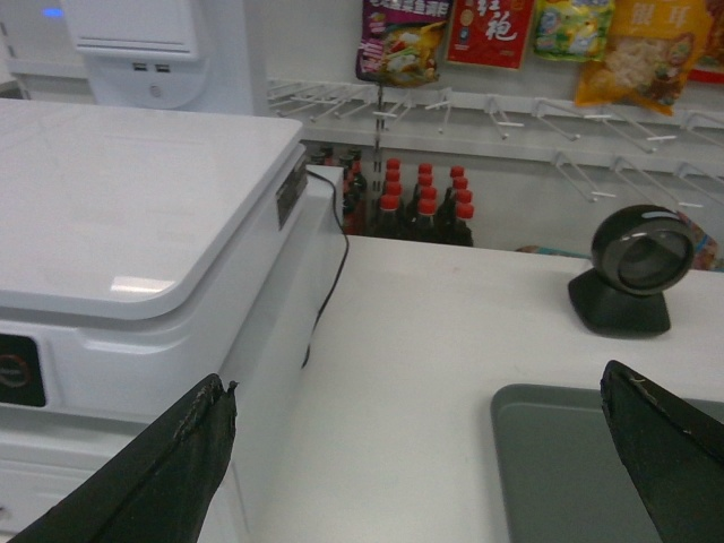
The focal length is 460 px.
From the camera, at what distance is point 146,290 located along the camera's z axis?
200 millimetres

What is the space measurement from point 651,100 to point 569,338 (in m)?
0.695

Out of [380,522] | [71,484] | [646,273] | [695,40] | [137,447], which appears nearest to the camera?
[137,447]

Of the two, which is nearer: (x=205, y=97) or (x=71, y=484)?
(x=71, y=484)

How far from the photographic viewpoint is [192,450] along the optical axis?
0.081 metres

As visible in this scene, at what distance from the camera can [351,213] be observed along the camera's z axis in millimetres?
998

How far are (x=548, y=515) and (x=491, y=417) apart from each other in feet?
0.268

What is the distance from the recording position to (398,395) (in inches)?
16.53

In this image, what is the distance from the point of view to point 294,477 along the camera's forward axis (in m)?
0.345

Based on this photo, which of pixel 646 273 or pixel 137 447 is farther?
pixel 646 273

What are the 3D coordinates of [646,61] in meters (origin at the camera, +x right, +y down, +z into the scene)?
(0.545, -0.425, 0.874)

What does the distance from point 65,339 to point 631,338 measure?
1.727ft

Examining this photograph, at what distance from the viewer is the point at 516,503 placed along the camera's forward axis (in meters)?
0.329

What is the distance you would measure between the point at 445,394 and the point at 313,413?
0.401ft

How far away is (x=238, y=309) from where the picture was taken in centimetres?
27.6

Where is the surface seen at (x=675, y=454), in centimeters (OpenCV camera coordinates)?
(5.4, 3.1, 7.8)

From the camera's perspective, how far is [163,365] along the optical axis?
0.685 ft
